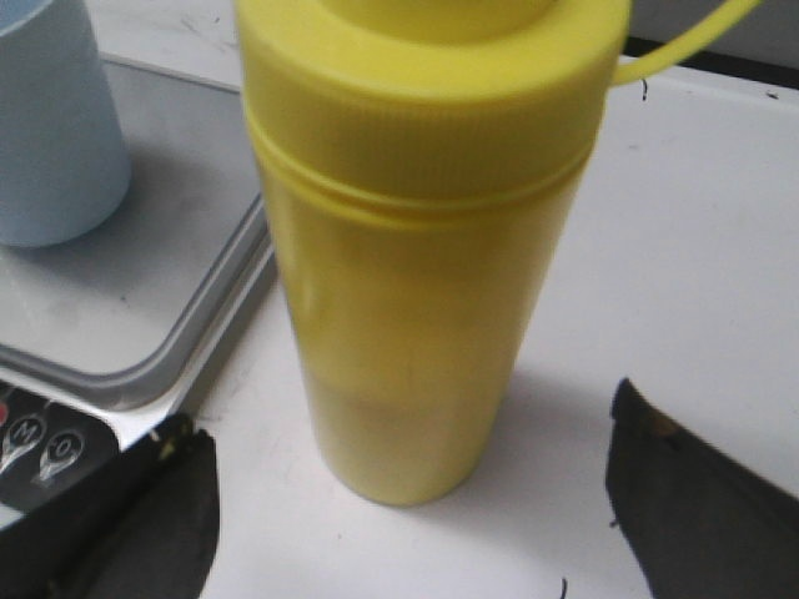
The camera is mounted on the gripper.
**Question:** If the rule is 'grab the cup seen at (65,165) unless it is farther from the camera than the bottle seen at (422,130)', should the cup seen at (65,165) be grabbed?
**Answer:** No

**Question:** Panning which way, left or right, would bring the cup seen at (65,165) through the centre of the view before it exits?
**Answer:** Left

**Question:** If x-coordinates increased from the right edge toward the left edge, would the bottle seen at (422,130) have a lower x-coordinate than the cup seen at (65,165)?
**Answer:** Yes

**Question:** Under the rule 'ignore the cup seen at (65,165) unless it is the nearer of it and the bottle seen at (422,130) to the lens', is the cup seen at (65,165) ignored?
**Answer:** Yes

